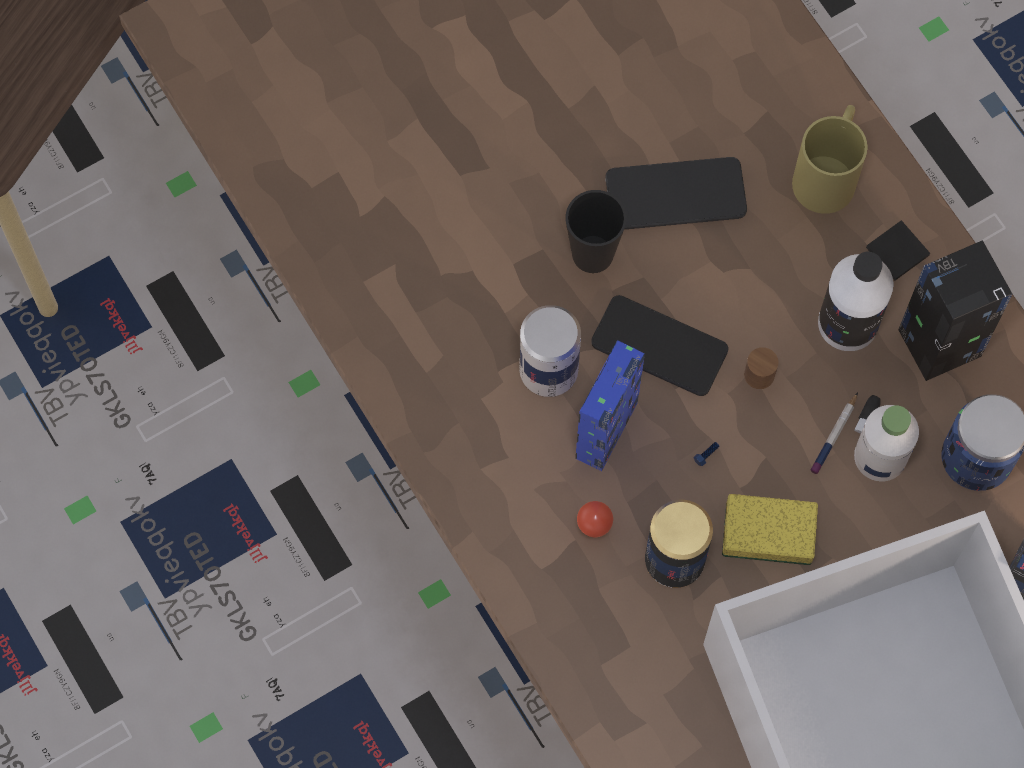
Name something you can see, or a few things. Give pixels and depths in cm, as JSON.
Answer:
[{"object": "cup", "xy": [595, 229], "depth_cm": 304.1}, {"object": "sponge", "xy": [770, 529], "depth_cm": 291.2}]

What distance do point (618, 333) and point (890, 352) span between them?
1.009 feet

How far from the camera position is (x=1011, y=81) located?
13.135 feet

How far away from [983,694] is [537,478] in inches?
21.20

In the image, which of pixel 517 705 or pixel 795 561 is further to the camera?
pixel 517 705

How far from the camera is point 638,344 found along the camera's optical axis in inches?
118.40

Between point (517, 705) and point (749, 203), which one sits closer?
point (749, 203)

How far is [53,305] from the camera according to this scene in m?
3.846

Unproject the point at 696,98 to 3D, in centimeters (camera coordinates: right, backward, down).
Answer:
(21.5, -311.9, -33.3)

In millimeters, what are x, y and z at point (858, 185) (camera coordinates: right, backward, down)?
(400, -3083, -229)

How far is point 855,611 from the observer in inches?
114.59

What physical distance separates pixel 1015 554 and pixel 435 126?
82.3 cm

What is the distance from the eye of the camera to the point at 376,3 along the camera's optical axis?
3158mm

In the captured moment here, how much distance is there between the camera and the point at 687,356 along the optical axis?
3.003m

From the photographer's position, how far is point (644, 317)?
301.8cm

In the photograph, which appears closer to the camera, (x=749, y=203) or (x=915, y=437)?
(x=915, y=437)

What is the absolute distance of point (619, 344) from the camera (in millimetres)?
2841

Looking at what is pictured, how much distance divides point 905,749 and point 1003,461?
32.6 cm
